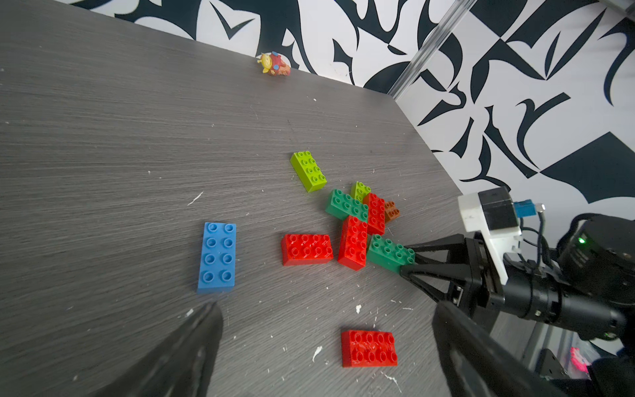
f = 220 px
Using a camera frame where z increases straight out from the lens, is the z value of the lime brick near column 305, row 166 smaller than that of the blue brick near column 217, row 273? no
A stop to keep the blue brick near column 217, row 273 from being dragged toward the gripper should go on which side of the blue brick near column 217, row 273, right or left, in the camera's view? right
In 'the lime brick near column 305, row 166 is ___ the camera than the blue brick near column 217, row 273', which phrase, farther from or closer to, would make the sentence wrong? closer to
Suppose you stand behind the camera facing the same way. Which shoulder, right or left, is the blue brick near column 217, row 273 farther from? right
